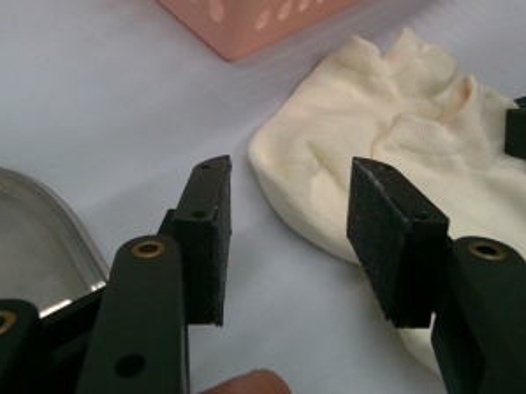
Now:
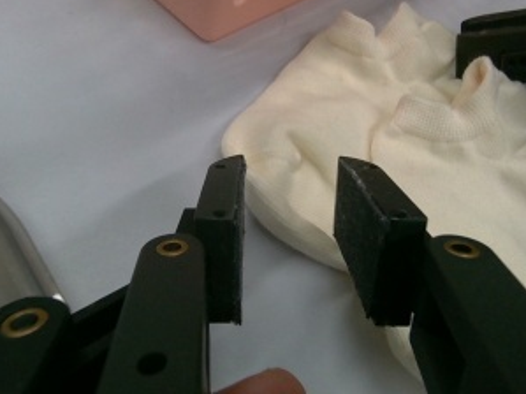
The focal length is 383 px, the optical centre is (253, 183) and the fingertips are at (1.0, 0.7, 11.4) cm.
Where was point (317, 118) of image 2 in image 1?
[332, 130]
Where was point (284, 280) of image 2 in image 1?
[307, 276]
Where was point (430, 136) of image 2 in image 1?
[422, 150]
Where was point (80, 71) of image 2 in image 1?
[118, 85]
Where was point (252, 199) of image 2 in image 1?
[277, 199]
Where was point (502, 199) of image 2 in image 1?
[490, 205]
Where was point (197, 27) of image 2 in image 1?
[222, 48]
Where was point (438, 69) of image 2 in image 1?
[438, 87]
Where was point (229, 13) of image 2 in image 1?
[251, 36]
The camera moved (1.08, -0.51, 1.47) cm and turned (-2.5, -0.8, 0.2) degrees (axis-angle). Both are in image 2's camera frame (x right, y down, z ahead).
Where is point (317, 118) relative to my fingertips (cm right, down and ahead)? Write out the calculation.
Same point in image 1: (332, 130)
Lens distortion: small
With the camera's turn undone = (332, 130) rotated by (2.5, 0.8, -0.2) degrees = (338, 112)
Disparity in x = 338 - 317 = 21 px
Pixels from centre = 338 - 253 = 85 px
Depth = (focal length * move right - pixels from centre * move ahead) / disparity = (383 * 1.08 - 85 * 1.47) / 21 = (413.64 - 124.95) / 21 = 288.69 / 21 = 13.7 cm
Right of the camera = (x - centre x) * depth / focal length = (317 - 253) * 13.7 / 383 = 2.3 cm
Down from the camera = (y - centre y) * depth / focal length = (118 - 183) * 13.7 / 383 = -2.3 cm
Offset = (right, down, depth) - fingertips = (2.3, -2.3, 13.7) - (1.0, 0.7, 11.4) = (1.3, -3.0, 2.3) cm
Between the fingers? no
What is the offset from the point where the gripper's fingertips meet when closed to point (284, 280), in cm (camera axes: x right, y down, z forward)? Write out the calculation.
Same point in image 1: (307, 276)
Lens distortion: small
With the camera's turn undone = (307, 276) rotated by (2.5, 0.8, -0.2) degrees = (312, 258)
Disparity in x = 312 - 284 = 28 px
Pixels from centre = 312 - 253 = 59 px
Depth = (focal length * move right - pixels from centre * move ahead) / disparity = (383 * 1.08 - 59 * 1.47) / 28 = (413.64 - 86.73) / 28 = 326.91 / 28 = 11.7 cm
Right of the camera = (x - centre x) * depth / focal length = (284 - 253) * 11.7 / 383 = 0.9 cm
Down from the camera = (y - centre y) * depth / focal length = (280 - 183) * 11.7 / 383 = 3.0 cm
Offset = (right, down, depth) - fingertips = (0.9, 3.0, 11.7) - (1.0, 0.7, 11.4) = (-0.1, 2.3, 0.3) cm
Between the fingers? no
